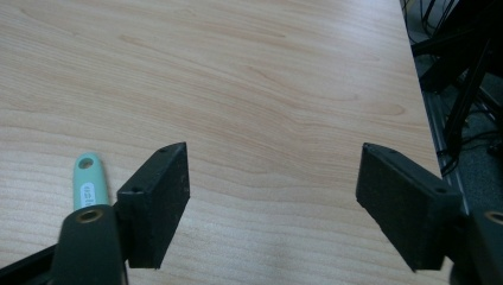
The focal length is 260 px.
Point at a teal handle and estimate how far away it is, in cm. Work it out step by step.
Position in the image: (89, 183)
Edges: (74, 181), (104, 181)
Apparent span = 104 - 74 = 30 px
Physical span ≈ 1.6 cm
Depth = focal length · physical span / apparent span = 260 · 1.6 / 30 = 13.9 cm
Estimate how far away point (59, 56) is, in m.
0.20
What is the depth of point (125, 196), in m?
0.06
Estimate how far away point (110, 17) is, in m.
0.24
